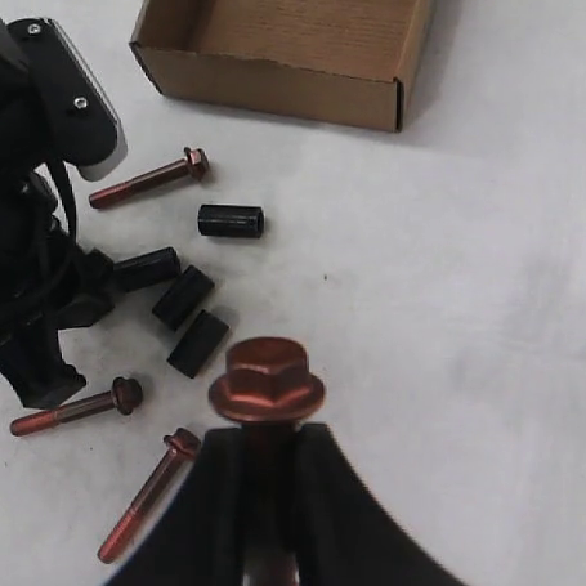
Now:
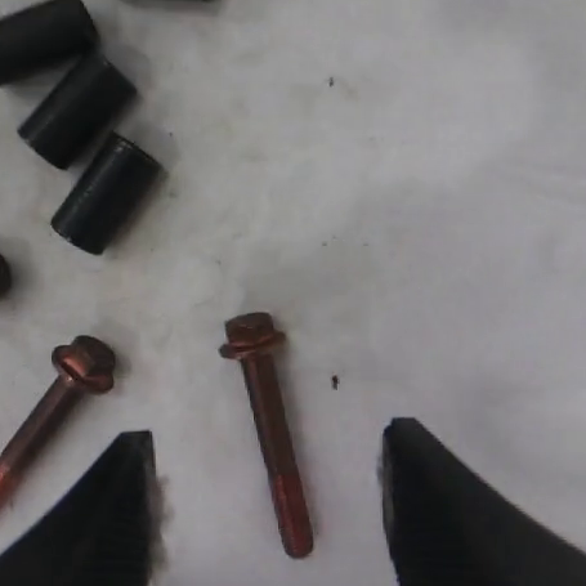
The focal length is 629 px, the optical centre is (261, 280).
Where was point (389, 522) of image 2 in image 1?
on the gripper
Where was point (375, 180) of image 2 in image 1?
[354, 330]
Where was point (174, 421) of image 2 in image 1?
hidden
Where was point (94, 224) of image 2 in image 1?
[191, 360]
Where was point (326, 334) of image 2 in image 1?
[329, 425]
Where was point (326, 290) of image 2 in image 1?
[328, 397]
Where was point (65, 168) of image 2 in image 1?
[176, 329]
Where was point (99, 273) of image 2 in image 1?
[192, 390]
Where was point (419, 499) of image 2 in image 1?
on the gripper
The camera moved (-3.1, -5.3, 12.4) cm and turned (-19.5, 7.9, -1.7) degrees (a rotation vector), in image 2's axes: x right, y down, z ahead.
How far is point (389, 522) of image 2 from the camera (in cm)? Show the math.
In image 1: it moves with the camera, so can't triangulate
Depth by eye ≈ 11.5 cm
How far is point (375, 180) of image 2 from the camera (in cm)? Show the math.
In image 1: (354, 330)
Lens distortion: small
With the camera's turn undone = (354, 330) rotated by (19.5, -7.9, 1.7) degrees = (269, 114)
Disparity in x = 269 - 375 = -106 px
Pixels from centre = 269 - 261 = 8 px
Depth = (focal length · move right - pixels from centre · move ahead) / disparity = (629 · (-3.1) - 8 · 12.4) / (-106) = (-1949.9 - 99.2) / (-106) = -2049.1 / (-106) = 19.3 cm
